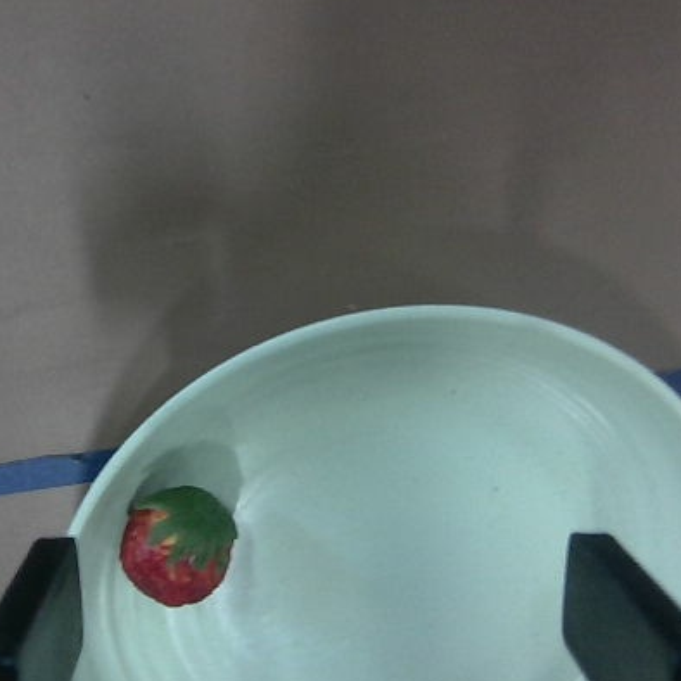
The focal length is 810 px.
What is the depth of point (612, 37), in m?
0.200
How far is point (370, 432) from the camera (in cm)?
23.0
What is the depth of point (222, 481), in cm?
23.1
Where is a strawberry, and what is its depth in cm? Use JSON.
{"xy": [177, 540], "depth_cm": 21.2}
